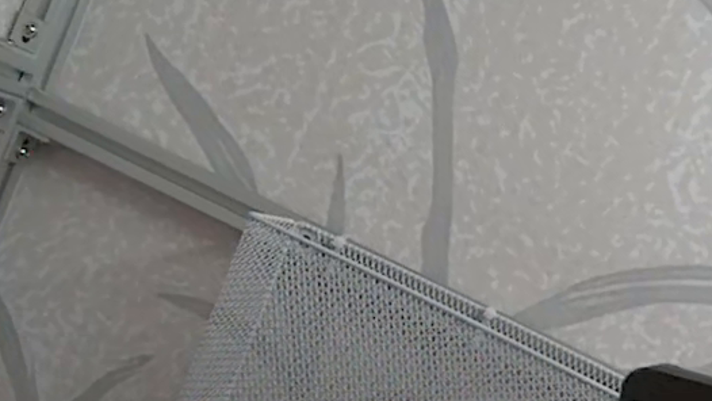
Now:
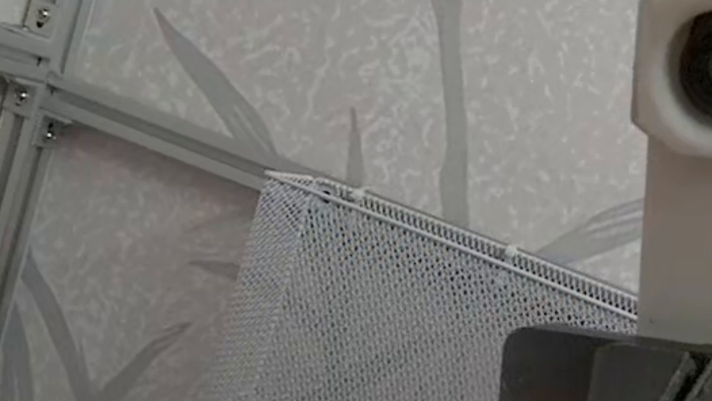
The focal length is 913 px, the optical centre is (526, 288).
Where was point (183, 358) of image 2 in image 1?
[140, 392]
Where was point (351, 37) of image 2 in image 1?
[343, 84]
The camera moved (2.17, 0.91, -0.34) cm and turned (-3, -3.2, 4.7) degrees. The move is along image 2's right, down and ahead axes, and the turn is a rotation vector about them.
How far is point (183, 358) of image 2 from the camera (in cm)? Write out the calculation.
Match in image 1: (140, 392)
Lens distortion: small, but non-square pixels can throw off triangulation
Depth ≈ 77.6 cm
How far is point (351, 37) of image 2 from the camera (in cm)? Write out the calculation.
Match in image 1: (343, 84)
Lens distortion: small, but non-square pixels can throw off triangulation
Depth ≈ 74.3 cm
